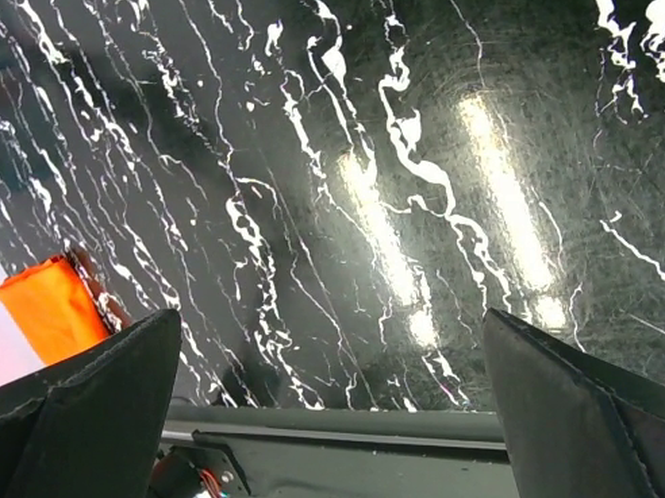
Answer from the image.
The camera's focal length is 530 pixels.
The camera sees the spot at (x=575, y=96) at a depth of 25.1 centimeters.
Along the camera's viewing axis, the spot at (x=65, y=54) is 47.0 centimeters out.
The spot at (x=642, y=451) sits 7.3 centimeters from the camera.
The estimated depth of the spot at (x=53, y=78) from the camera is 49.5 centimeters.
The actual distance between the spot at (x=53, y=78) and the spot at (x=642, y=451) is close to 55.4 centimeters.
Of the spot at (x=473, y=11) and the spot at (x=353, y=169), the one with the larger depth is the spot at (x=353, y=169).
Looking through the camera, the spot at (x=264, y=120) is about 36.9 centimeters away.
